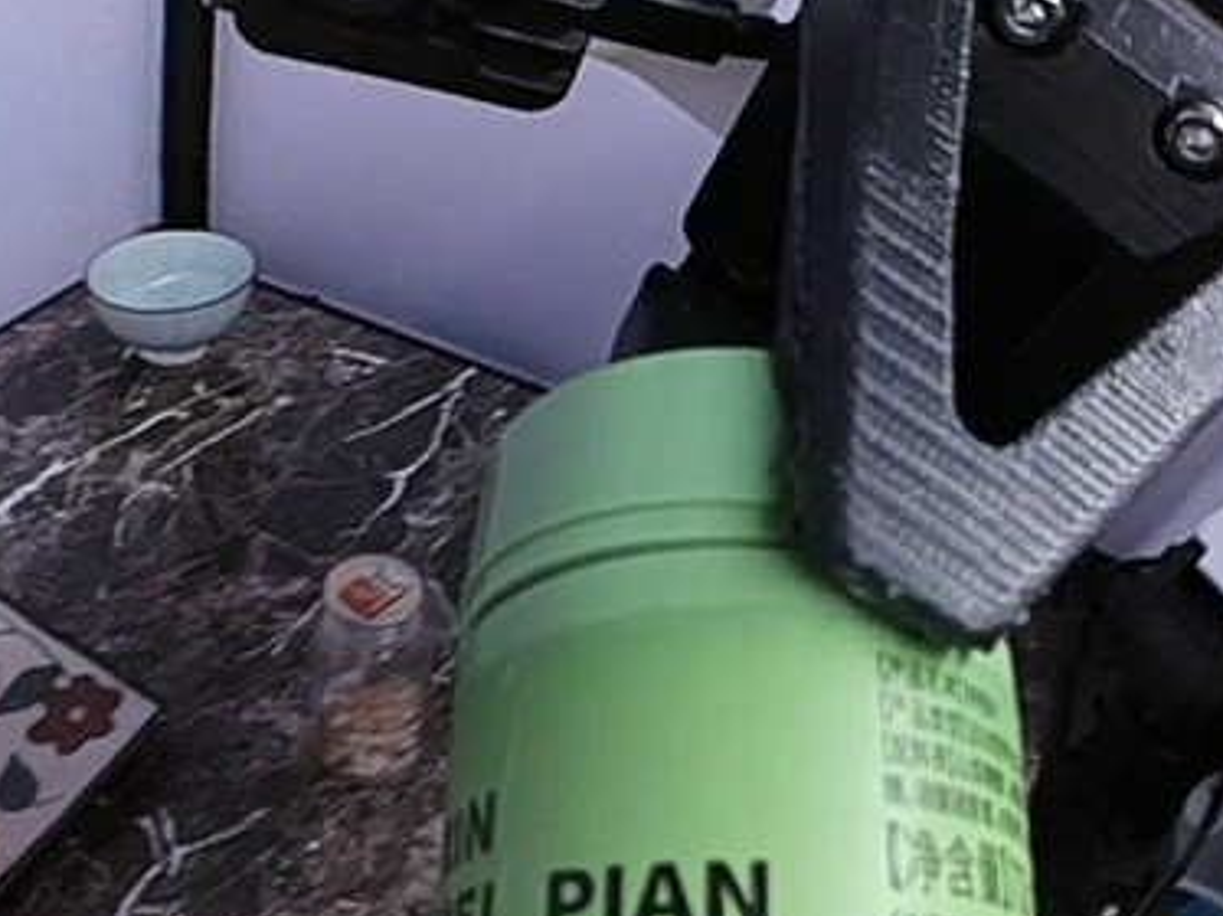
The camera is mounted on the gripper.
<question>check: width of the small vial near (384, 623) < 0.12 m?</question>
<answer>Yes.</answer>
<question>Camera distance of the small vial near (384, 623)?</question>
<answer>~0.412 m.</answer>
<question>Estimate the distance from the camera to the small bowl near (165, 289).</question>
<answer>~0.638 m.</answer>
